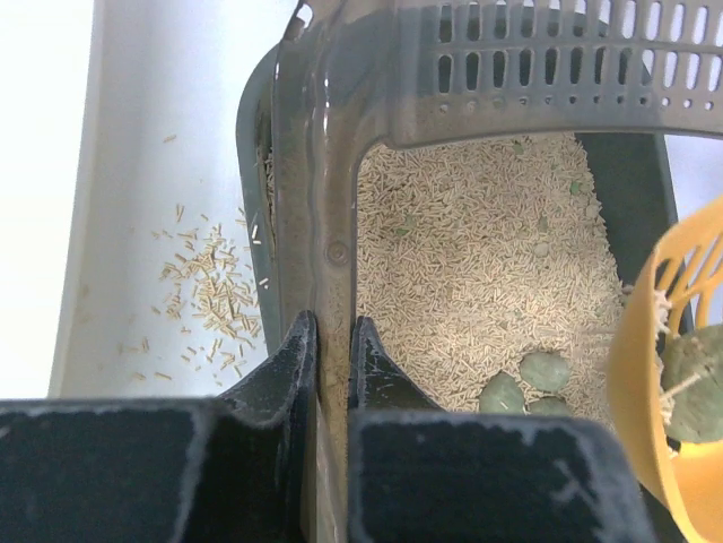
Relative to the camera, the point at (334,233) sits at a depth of 5.3 in.
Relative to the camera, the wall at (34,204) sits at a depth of 9.9 in.
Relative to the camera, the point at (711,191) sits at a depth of 14.0 in.
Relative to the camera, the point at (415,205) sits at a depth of 11.4 in.
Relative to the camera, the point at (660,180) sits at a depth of 10.5 in.
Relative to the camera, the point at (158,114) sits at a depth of 10.5 in.
